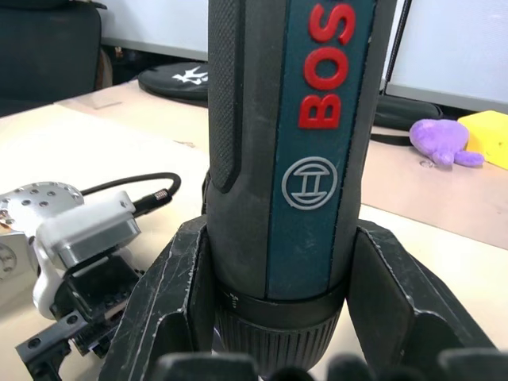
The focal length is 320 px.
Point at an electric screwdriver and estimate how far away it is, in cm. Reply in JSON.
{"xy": [297, 63], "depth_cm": 5.6}
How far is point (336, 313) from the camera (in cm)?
8.3
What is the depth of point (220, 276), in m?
0.08
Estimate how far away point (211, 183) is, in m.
0.07
